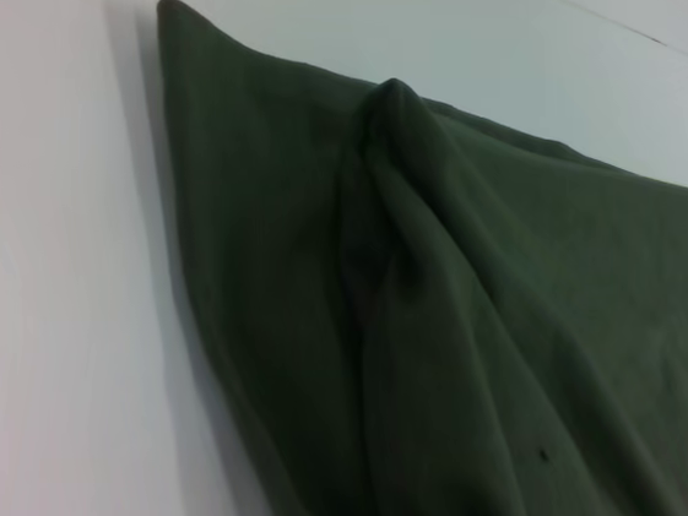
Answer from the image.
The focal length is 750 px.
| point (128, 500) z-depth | 18.2 cm |
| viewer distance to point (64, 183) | 21.2 cm |
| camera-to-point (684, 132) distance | 47.2 cm |
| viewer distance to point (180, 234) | 22.6 cm |
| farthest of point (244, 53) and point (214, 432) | point (244, 53) |
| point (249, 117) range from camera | 26.5 cm |
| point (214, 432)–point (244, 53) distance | 14.2 cm |
